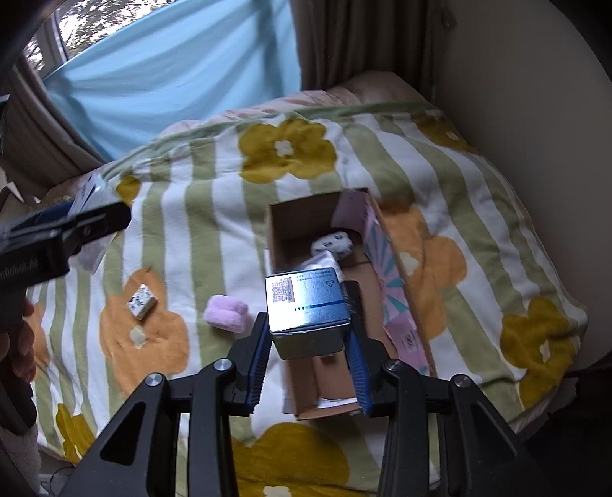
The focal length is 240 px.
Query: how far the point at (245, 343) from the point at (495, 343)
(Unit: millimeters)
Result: I get 426 mm.
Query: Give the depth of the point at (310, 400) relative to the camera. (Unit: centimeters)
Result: Looks like 26.3 cm.
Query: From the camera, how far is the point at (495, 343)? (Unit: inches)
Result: That's 11.6 in.
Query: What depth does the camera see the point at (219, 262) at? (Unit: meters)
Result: Looks like 0.441 m.
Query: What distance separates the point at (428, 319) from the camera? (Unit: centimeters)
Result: 34.4 cm, roughly.
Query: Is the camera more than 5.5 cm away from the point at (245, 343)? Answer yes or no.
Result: yes
